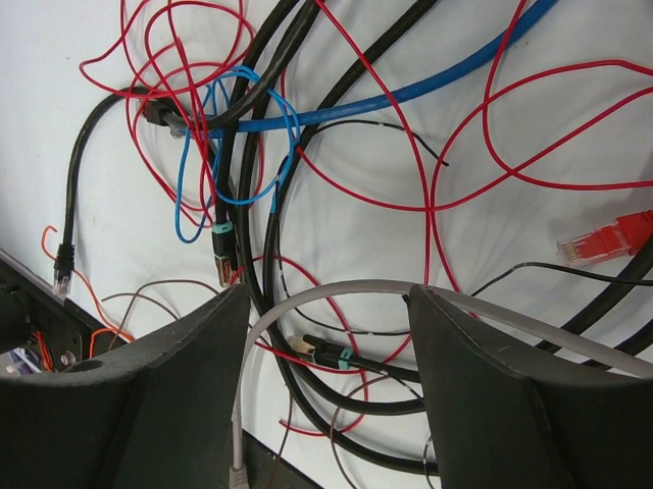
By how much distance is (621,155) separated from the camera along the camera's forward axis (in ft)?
0.496

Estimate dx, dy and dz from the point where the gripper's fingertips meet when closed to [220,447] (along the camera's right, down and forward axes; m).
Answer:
(-0.030, 0.040, -0.039)

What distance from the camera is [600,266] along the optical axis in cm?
16.3

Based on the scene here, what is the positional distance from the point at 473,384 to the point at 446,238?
11.9cm

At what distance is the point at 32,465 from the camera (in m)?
0.047

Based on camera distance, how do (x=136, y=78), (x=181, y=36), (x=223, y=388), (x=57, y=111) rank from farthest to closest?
(x=57, y=111) > (x=136, y=78) > (x=181, y=36) > (x=223, y=388)

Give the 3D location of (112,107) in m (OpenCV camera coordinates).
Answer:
(-0.157, -0.101, 0.284)

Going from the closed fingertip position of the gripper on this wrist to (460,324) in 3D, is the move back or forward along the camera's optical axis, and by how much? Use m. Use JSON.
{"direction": "back", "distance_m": 0.050}

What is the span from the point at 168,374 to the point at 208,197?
0.639 ft

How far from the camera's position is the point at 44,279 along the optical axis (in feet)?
1.291

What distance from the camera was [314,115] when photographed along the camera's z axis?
192mm

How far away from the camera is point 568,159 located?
160 mm

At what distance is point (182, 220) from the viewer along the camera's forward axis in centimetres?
27.6

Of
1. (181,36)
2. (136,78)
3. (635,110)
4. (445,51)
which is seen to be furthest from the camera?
(136,78)

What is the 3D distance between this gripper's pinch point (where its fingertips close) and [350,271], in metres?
0.074

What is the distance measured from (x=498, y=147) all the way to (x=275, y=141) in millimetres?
117

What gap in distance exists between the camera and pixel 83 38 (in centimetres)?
28.1

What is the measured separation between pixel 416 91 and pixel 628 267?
106 millimetres

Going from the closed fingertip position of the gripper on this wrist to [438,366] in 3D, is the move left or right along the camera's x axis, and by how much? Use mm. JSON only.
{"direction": "right", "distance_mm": 30}

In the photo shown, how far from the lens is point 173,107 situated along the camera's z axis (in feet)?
0.815

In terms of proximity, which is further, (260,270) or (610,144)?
(260,270)

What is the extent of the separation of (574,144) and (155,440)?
0.567ft

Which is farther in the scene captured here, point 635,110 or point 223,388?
point 635,110

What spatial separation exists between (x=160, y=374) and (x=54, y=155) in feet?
1.133

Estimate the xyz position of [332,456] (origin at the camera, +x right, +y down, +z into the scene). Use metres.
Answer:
(0.001, 0.140, 0.264)

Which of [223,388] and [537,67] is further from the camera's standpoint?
[537,67]

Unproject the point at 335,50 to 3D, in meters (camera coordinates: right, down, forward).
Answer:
(0.002, -0.098, 0.196)
